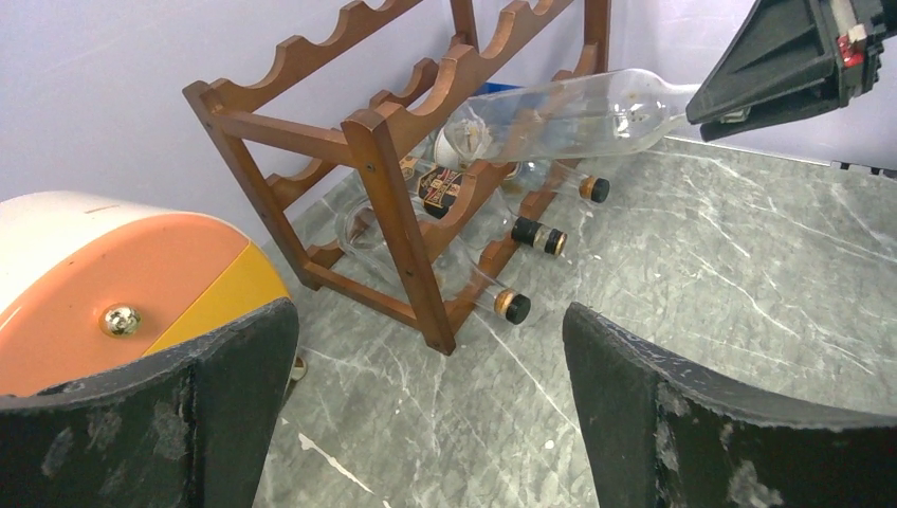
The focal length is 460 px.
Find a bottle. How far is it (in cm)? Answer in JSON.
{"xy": [605, 113], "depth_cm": 33.9}
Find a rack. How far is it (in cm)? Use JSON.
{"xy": [381, 131], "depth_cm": 29.7}
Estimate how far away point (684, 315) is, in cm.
45.1
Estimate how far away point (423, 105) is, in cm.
34.6
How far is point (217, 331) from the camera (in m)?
0.111
